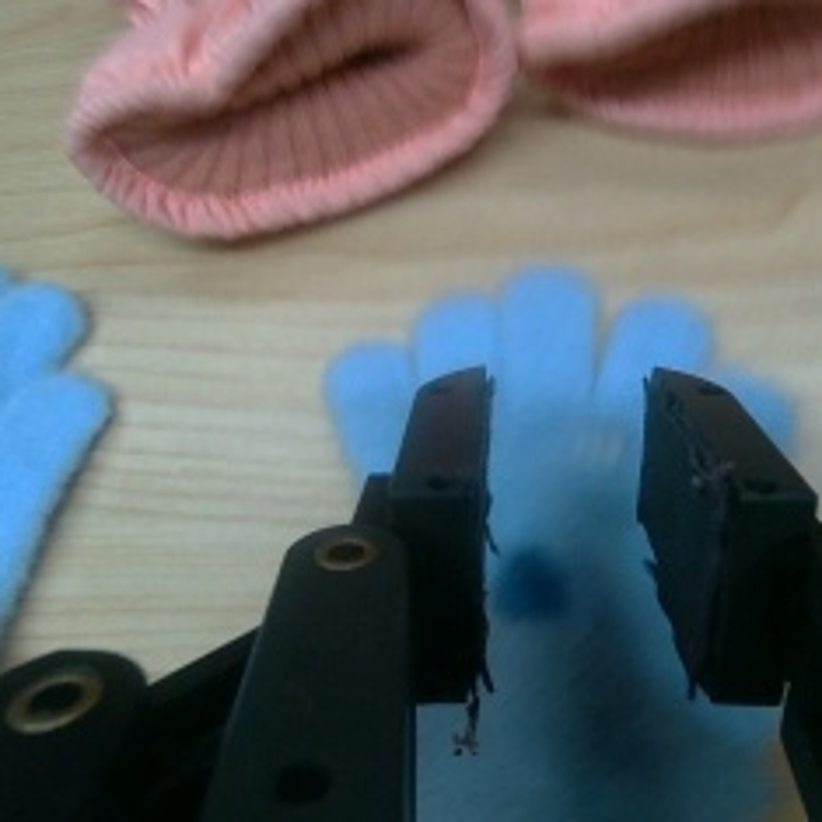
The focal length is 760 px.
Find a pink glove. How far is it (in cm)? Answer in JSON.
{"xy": [285, 96], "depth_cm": 16.7}
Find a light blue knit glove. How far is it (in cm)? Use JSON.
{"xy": [599, 746], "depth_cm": 10.9}
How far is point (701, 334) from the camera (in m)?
0.154
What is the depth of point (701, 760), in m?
0.103
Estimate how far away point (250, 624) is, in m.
0.140
